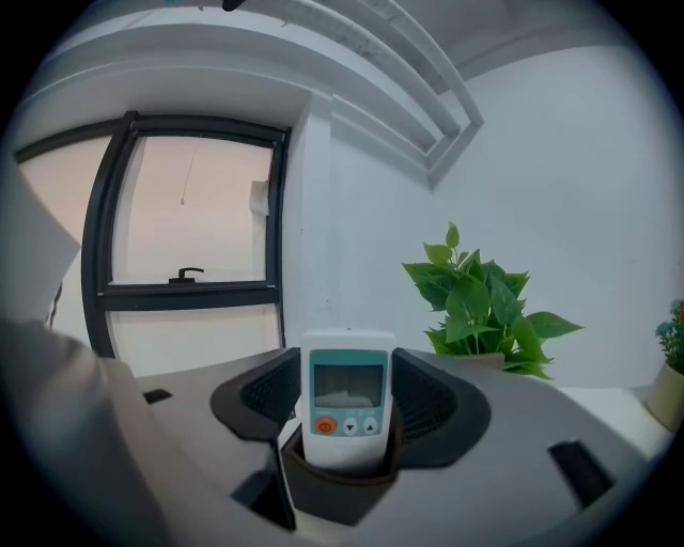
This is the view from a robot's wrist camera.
Query: Measure the remote control seen at (347, 397) to point (294, 306), straight line. Use metres.
Result: 0.530
Query: Point (483, 218) to point (351, 411), how far, in metres?
Result: 1.189
Query: What's the camera's distance to point (351, 411), in metres?
Result: 0.079
Query: Give the depth of the remote control seen at (347, 397) relative to the camera. Use metres.
Result: 0.081
Query: Depth ordering question: point (255, 244) in front of point (294, 306) relative to the camera?
Result: no
Query: What's the depth to point (483, 218), in metres?
Result: 0.794
Query: How far is point (324, 299) from where the picture was taken, in metres?
Result: 0.546
